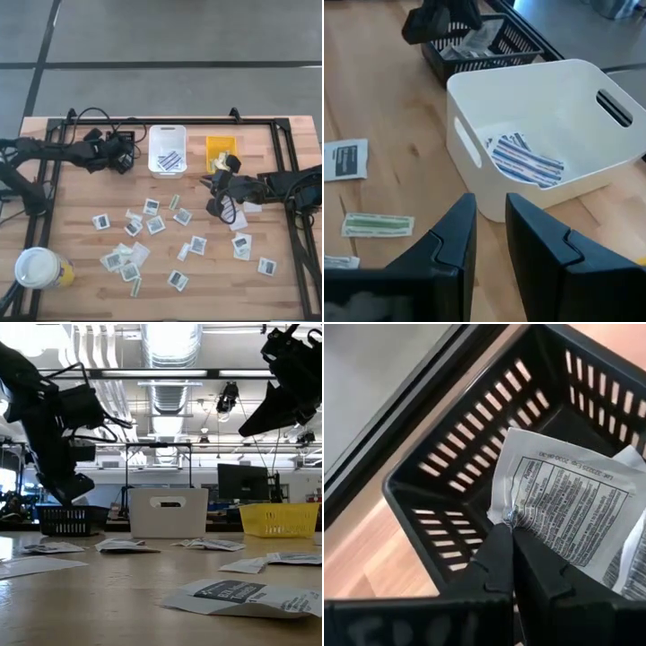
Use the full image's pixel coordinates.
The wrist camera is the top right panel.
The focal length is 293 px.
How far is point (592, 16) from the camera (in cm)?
291.0
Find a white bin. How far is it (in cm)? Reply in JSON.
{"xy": [560, 116], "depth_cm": 38.9}
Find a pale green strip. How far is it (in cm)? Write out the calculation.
Location: (377, 223)
Edge pixels: (342, 225), (413, 225)
Size in the image = 413 - 342 = 71 px
Actual size ≈ 6.1 cm
Depth = focal length · actual size / size in the image = 293 · 6.1 / 71 = 25.2 cm
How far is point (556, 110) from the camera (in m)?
0.39
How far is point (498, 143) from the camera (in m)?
0.34
